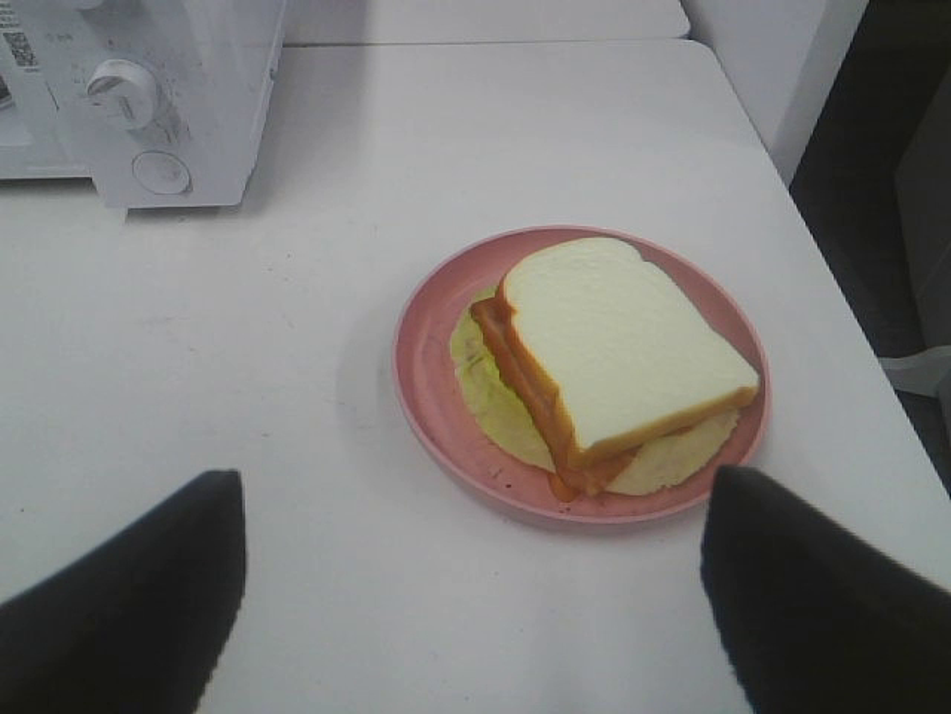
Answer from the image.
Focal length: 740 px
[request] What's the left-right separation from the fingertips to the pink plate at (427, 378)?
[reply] left by 0.9 inches
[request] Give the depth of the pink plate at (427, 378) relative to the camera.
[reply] 16.8 inches
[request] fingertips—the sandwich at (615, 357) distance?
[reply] 10.9 inches
